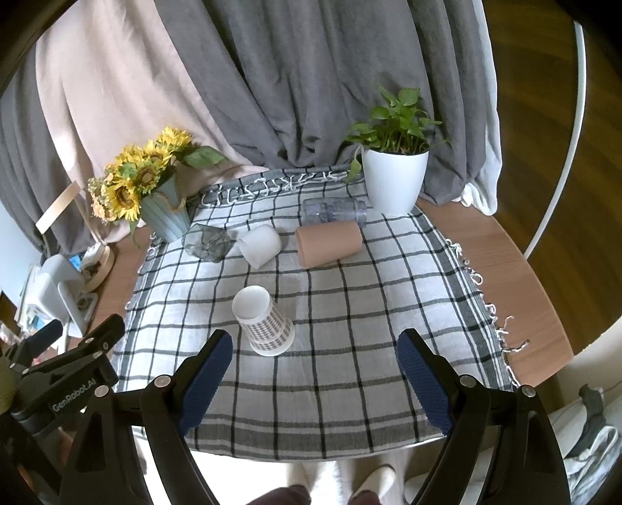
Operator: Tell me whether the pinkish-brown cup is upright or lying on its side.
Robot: It is lying on its side.
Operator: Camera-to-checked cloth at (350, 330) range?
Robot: 0.340 metres.
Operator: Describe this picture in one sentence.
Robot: A robot's black grippers reach toward a table covered with a checked cloth, where several cups and glasses lie near a vase of yellow flowers and a potted green plant, with curtains behind.
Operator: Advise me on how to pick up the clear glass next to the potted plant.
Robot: Grip it gently around its sides.
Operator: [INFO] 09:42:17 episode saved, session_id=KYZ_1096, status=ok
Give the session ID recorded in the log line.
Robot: KYZ_1096
